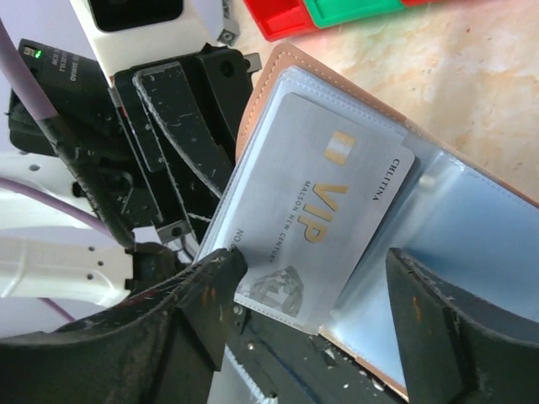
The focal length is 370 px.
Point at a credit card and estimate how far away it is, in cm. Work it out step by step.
Pixel: (322, 177)
Edge pixels: (249, 307), (349, 120)
Apparent size = √((349 − 249)² + (307 − 120)²) = 212 px
True size ≈ 8.3 cm
Depth = focal length × true size / apparent size = 370 × 8.3 / 212 = 14.5 cm
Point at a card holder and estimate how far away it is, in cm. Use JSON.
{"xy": [482, 235], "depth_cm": 12.8}
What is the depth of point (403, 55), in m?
0.333
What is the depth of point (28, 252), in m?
0.376
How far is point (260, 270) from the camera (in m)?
0.144
